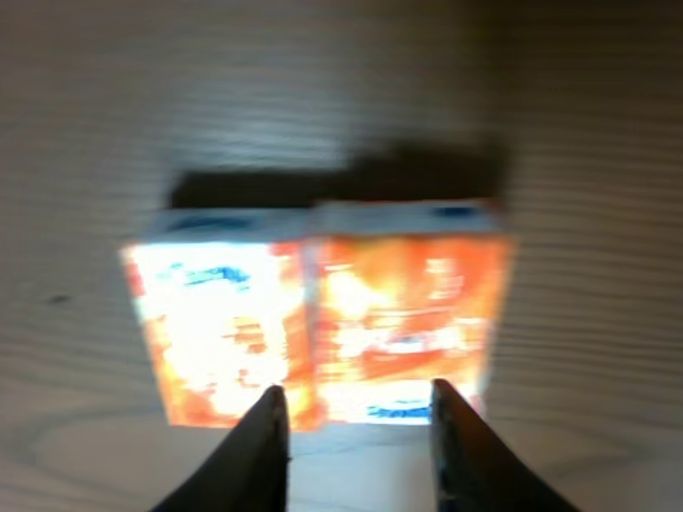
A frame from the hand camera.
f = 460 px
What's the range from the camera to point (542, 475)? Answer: 19.8 centimeters
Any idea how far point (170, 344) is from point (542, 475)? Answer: 16.6 centimeters
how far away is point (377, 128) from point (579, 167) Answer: 6.0 centimeters
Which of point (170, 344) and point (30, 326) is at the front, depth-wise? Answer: point (170, 344)
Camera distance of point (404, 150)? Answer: 13.5 centimeters
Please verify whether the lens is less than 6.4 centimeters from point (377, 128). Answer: no
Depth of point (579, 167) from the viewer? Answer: 13.2 centimeters
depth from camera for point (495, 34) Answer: 11.8 centimeters
